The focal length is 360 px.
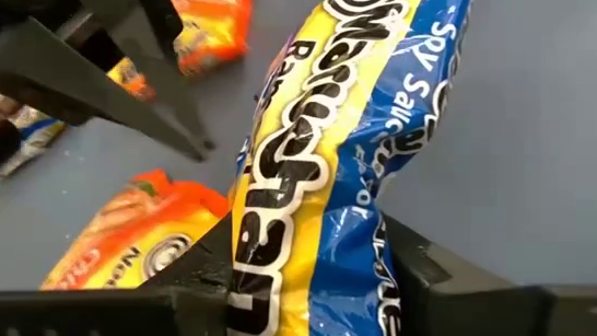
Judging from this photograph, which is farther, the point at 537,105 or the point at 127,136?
the point at 127,136

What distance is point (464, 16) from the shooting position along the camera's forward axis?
80 millimetres

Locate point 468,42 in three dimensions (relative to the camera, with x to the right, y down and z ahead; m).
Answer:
(0.088, -0.065, 0.187)

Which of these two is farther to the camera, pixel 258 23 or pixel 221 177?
pixel 258 23

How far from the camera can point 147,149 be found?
10.62 inches

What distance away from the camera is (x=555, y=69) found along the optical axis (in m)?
0.157

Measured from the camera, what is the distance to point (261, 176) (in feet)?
0.224

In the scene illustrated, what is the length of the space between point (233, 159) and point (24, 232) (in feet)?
0.694

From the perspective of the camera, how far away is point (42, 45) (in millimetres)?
124

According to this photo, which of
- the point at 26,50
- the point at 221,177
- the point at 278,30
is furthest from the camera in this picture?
the point at 278,30

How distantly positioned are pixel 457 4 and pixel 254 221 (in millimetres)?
64

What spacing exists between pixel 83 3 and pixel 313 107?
4.43 inches

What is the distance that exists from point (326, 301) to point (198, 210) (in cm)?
10.8

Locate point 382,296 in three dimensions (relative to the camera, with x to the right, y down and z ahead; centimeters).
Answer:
(1.5, 2.3, 6.5)

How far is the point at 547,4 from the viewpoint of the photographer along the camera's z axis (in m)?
0.178

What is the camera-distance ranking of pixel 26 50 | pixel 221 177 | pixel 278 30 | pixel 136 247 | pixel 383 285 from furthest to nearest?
pixel 278 30 → pixel 221 177 → pixel 136 247 → pixel 26 50 → pixel 383 285

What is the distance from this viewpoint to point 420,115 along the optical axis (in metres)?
0.071

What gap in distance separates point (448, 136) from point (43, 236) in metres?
0.297

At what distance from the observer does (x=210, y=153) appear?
23.1 cm

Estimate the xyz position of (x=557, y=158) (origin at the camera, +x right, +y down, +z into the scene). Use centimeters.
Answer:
(9.6, -0.4, 13.8)

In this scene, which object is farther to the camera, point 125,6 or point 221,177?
point 221,177

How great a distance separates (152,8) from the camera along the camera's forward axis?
0.465ft

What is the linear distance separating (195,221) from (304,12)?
0.195 meters
